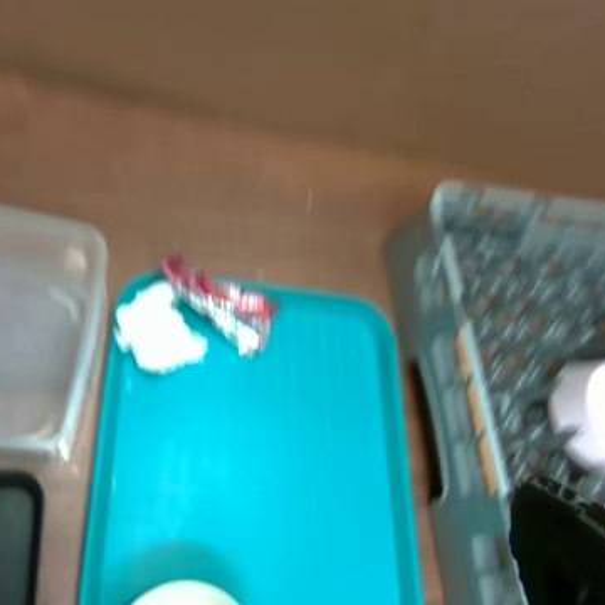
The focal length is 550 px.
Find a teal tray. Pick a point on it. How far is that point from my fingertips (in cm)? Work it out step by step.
Where the fingertips would meet: at (248, 497), depth ≈ 9.5 cm
Teal tray: at (254, 493), depth ≈ 50.8 cm
Ahead = object depth − fingertip depth = 50.8 − 9.5 = 41.3 cm
Right of the fingertips ≈ 0.2 cm
Down from the fingertips ≈ 14.2 cm
Distance = √(ahead² + right² + down²) = √(41.3² + 0.2² + 14.2²) = 43.7 cm
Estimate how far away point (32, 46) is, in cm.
60.0
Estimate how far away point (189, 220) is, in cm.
61.3
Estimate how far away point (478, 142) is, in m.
0.733
